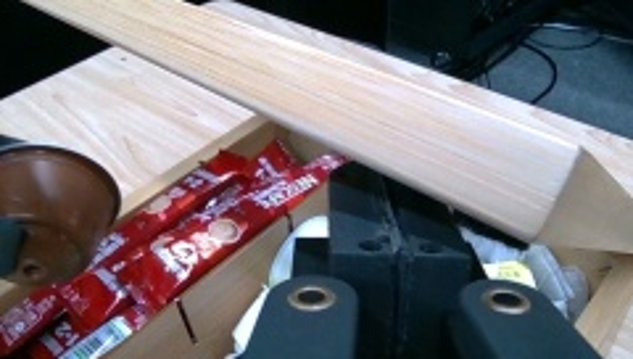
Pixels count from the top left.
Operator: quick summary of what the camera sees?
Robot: A black gripper is in front of an open, divided wooden box holding red snack-style packets on one side and pale items on the other, with a wooden lid tilted above it.
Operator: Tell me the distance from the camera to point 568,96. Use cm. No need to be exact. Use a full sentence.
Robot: In this image, the depth of point 568,96 is roughly 158cm.
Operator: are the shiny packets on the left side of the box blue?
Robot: No, they're red.
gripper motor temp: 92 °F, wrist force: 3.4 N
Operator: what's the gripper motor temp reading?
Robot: The gripper motor temp is 92 °F.
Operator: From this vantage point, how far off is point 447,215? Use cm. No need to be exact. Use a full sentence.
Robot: Judging by eye, point 447,215 is 9cm from the camera.
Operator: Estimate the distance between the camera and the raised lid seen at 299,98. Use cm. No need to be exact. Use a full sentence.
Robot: The camera is separated from the raised lid seen at 299,98 by 9cm.
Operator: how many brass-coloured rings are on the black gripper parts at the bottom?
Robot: There are two brass-coloured rings.
